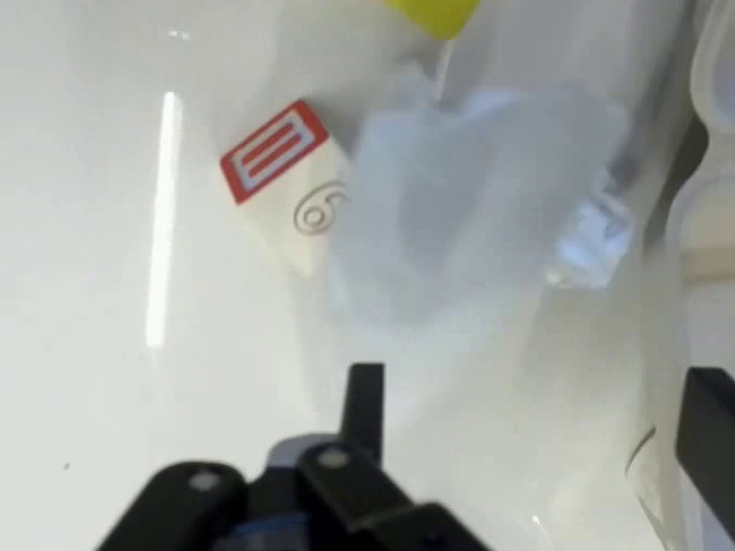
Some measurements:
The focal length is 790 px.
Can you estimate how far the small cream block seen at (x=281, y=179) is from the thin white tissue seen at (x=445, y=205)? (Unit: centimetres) About 5.5 centimetres.
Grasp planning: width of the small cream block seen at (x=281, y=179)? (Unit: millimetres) The small cream block seen at (x=281, y=179): about 32 millimetres.
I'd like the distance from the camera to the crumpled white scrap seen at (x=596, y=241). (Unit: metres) About 0.278 metres.
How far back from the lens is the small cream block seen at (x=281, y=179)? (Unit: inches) Maybe 8.6 inches.
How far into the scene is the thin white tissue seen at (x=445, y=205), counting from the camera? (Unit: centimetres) Looks like 24.7 centimetres.
